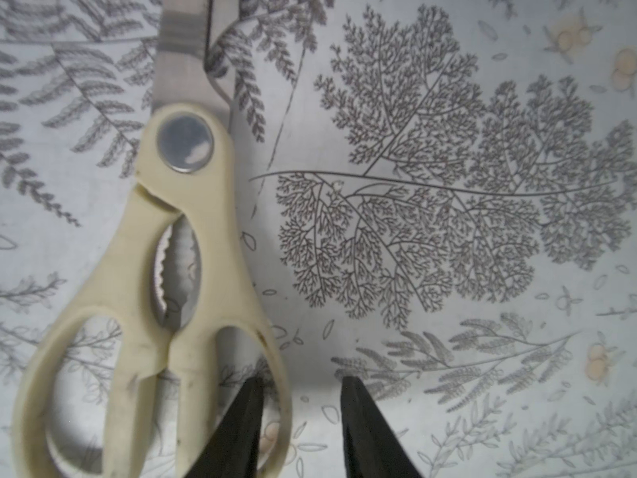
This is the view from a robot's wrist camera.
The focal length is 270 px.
Prompt: So is the mat @ (461, 124) further from the camera than 5 cm, would you say?
Response: Yep

Prompt: what is distance of point (144, 177) to the camera
Tell me briefly.
Response: It's 7 cm away.

Prompt: Compute the depth of point (295, 326) in camera coordinates. Tell me briefly.
Response: That's 10 cm.

